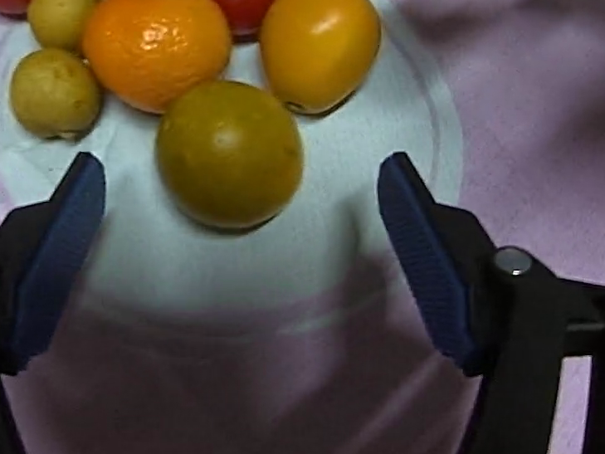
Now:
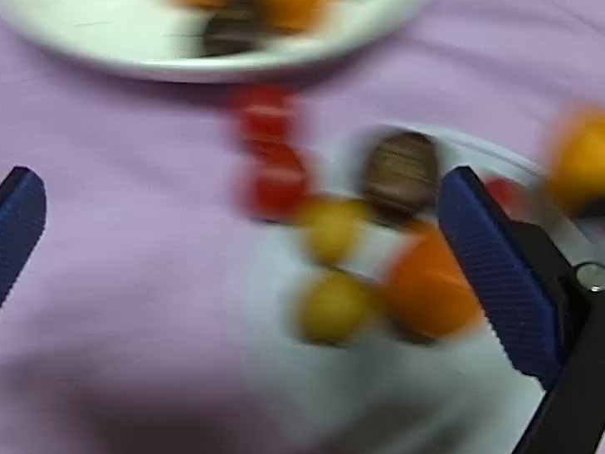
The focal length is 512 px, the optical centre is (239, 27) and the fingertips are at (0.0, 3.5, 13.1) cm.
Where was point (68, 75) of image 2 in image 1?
out of view
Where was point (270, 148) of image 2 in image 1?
out of view
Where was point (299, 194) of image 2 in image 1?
out of view
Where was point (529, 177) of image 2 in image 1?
out of view
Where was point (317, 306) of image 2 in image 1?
[23, 82]
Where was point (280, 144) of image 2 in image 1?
out of view
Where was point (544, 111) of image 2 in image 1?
out of view
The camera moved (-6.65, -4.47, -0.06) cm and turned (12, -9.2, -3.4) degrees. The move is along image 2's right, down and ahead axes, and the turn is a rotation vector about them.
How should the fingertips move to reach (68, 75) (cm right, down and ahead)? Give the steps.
Same point in image 1: out of view, so can't triangulate
Estimated depth ≈ 24.3 cm
Right of the camera ≈ -8.5 cm
Down from the camera ≈ 2.4 cm
Offset = (right, down, depth) − fingertips = (-8.5, 2.4, 24.3) − (0.0, 3.5, 13.1) = (-8.5, -1.1, 11.2) cm
Is that point where the fingertips would close? no
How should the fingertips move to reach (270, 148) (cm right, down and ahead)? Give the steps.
Same point in image 1: out of view, so can't triangulate
Estimated depth ≈ 18.6 cm
Right of the camera = (x − centre x) × depth ÷ focal length = (270 − 239) × 18.6 ÷ 512 = 1.1 cm
Down from the camera = (y − centre y) × depth ÷ focal length = (148 − 27) × 18.6 ÷ 512 = 4.4 cm
Offset = (right, down, depth) − fingertips = (1.1, 4.4, 18.6) − (0.0, 3.5, 13.1) = (1.1, 0.9, 5.5) cm
Is that point where the fingertips would close? no
